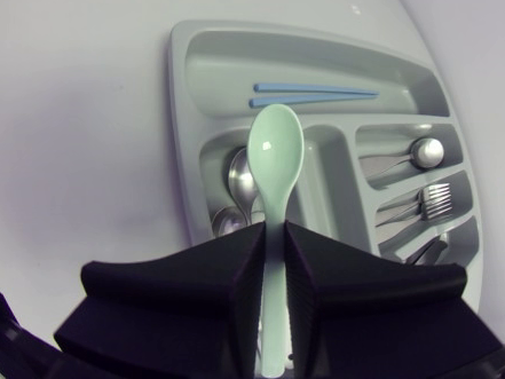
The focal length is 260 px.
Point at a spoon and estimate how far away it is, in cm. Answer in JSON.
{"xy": [241, 183], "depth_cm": 17.6}
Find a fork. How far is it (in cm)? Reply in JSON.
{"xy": [434, 194], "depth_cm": 29.6}
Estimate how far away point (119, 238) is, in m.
0.136
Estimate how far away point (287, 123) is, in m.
0.107
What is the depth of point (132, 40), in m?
0.170
